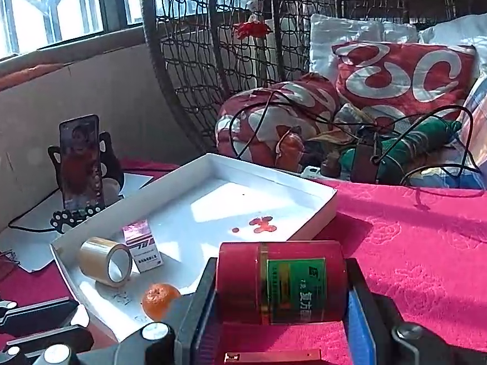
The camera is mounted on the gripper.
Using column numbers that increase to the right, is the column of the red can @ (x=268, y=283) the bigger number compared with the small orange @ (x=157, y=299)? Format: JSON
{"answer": "yes"}
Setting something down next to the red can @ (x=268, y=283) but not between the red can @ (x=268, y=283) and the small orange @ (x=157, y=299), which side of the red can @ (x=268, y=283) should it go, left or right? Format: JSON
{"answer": "right"}
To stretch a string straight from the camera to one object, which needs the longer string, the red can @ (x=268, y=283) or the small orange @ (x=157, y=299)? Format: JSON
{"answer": "the small orange"}
